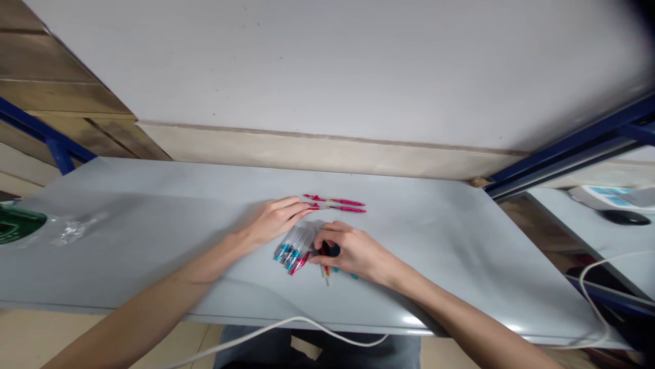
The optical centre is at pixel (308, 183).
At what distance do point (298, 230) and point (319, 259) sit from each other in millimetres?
83

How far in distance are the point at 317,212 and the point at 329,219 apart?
0.111ft

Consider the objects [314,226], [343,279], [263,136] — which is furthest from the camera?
[263,136]

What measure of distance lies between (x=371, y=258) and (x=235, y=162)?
438 millimetres

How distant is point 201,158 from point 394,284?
1.820 feet

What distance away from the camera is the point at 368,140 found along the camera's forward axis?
1.262ft

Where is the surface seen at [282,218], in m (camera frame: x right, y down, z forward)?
(-0.041, 0.072, 0.253)

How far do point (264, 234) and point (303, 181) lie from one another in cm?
21.8

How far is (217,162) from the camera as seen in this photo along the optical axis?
0.47 m

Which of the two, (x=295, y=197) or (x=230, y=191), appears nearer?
(x=295, y=197)

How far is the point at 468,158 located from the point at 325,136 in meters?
0.35

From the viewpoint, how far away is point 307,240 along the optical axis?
0.31m

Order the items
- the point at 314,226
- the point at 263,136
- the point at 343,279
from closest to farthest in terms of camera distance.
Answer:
the point at 343,279, the point at 314,226, the point at 263,136

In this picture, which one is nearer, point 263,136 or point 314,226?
point 314,226

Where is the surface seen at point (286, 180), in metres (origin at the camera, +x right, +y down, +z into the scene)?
(-0.060, -0.014, 0.435)

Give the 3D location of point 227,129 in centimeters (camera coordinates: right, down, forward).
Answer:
(-18.9, -16.8, 37.9)

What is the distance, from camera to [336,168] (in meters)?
0.46

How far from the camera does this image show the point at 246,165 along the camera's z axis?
466 mm

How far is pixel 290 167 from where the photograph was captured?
46.4cm

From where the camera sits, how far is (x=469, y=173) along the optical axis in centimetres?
43.8

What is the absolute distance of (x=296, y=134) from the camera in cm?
38.1

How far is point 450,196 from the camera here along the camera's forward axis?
426mm
